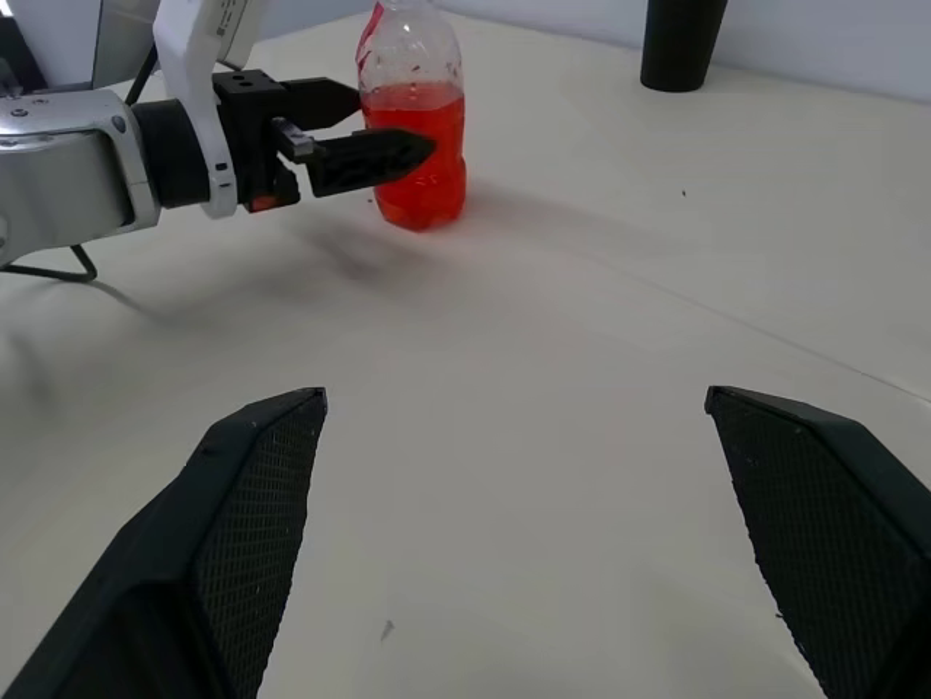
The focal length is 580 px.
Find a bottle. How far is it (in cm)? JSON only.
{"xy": [409, 58], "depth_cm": 30.7}
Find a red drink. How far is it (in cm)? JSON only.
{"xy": [428, 200], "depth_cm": 36.3}
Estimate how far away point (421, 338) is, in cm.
30.9
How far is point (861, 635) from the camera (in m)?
0.06
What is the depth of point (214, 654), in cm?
6.1
